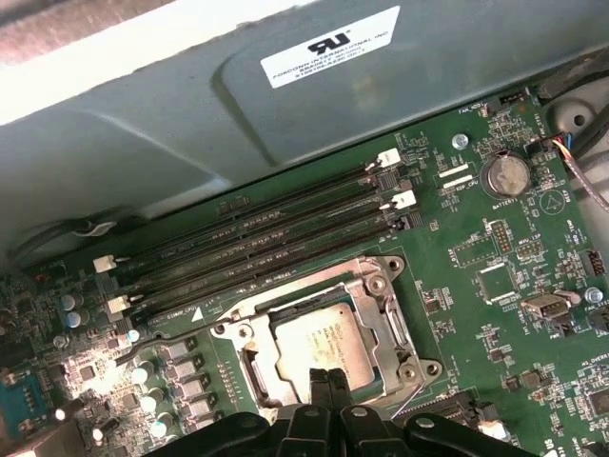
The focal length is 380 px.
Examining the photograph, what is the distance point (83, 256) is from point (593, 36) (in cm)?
25.7

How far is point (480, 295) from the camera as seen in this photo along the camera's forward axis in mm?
188

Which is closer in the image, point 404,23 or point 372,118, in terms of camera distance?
point 404,23

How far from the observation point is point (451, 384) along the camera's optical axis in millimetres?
188

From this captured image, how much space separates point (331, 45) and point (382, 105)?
0.223 ft

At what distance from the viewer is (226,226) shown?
190mm

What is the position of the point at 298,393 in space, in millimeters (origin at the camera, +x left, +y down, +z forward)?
(3, 79, 184)

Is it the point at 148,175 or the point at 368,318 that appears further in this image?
the point at 368,318

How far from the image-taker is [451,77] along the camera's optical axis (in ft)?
0.457

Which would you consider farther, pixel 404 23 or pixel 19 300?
pixel 19 300

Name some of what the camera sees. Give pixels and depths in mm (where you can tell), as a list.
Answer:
- thin wire lever (187,333)
- cpu cover (389,319): 182 mm

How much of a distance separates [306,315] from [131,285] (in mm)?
89

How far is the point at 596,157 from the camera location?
20.0 cm

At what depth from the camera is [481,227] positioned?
0.187m

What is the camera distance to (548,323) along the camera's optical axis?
7.33 inches

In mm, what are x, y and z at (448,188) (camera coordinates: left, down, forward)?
(-72, -22, 188)

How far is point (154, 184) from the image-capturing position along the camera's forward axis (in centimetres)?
15.0

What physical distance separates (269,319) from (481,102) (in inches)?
5.97
